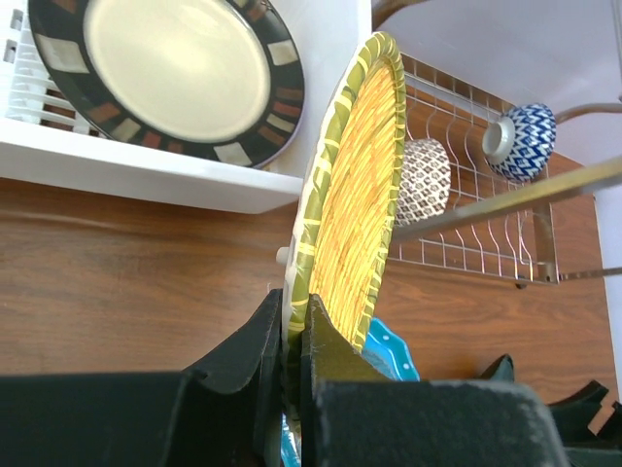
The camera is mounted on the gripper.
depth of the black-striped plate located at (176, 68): 324 mm
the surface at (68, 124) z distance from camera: 329 mm
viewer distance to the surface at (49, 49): 261 mm
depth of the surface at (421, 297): 525 mm
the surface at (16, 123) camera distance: 191 mm
